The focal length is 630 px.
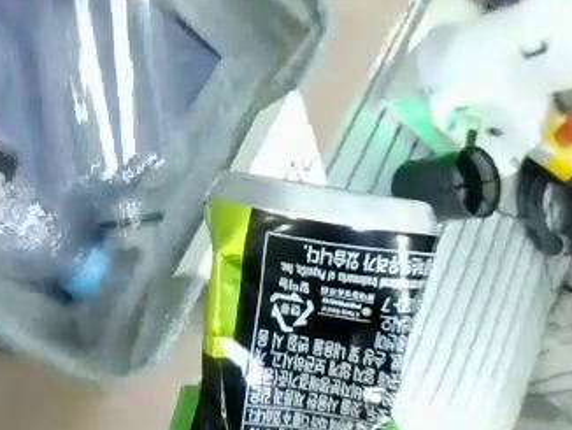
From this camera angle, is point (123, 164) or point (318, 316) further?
point (123, 164)

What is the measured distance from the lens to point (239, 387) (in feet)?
0.382

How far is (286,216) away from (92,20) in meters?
0.387

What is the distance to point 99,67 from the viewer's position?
0.439m

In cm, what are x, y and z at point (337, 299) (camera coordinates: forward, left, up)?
(11.7, -1.0, -1.6)

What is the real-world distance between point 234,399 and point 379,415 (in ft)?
0.094

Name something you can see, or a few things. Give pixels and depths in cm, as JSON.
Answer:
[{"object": "can", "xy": [314, 371], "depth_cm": 11.7}]

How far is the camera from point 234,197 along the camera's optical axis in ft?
0.383

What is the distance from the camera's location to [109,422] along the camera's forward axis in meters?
0.394

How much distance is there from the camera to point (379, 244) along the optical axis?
0.385ft

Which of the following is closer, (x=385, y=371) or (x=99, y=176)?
(x=385, y=371)

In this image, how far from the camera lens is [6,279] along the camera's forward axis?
0.371 m

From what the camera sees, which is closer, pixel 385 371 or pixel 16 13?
pixel 385 371

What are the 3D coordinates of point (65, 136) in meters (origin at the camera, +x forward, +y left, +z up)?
(0.415, 0.150, 0.057)

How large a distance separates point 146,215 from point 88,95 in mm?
96

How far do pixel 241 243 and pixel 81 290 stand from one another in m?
0.310

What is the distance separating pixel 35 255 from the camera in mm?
383

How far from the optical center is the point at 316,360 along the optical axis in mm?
117
